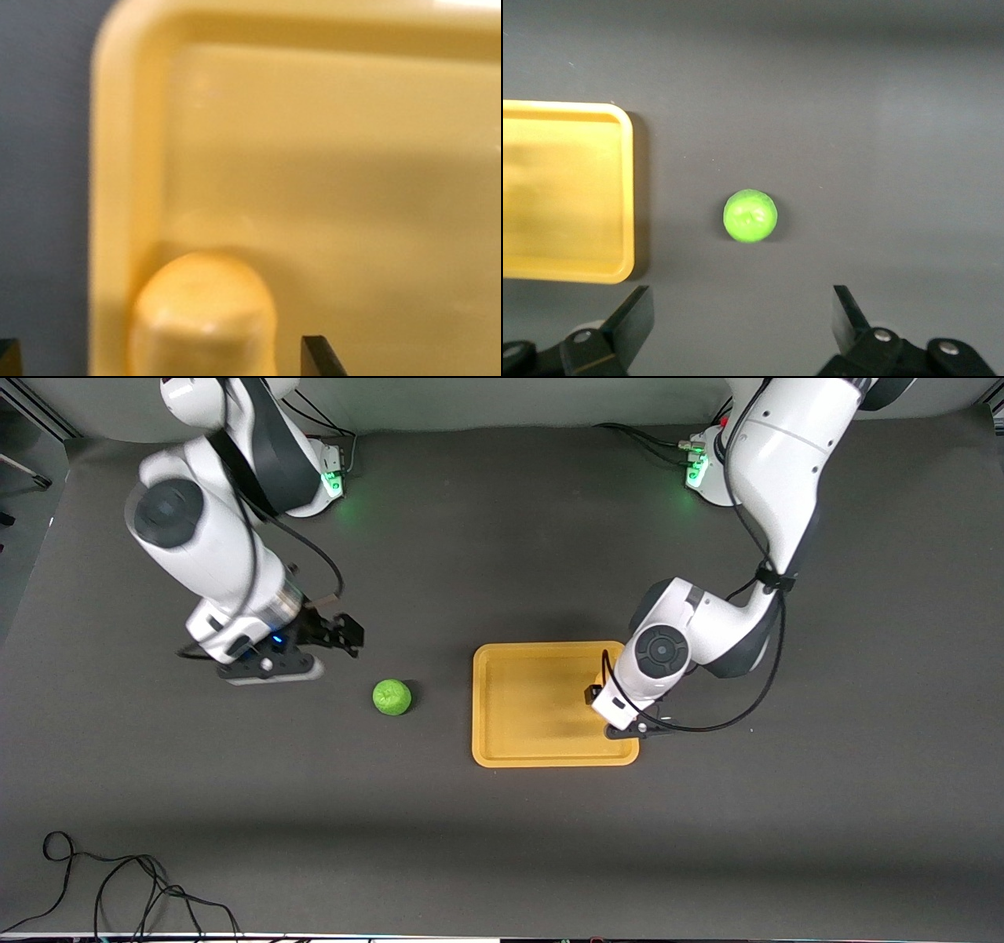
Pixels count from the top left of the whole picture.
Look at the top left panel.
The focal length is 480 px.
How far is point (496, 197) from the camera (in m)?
0.207
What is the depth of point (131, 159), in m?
0.183
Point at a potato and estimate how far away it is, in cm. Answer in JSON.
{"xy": [206, 355], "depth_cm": 17.6}
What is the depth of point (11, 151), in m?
0.215
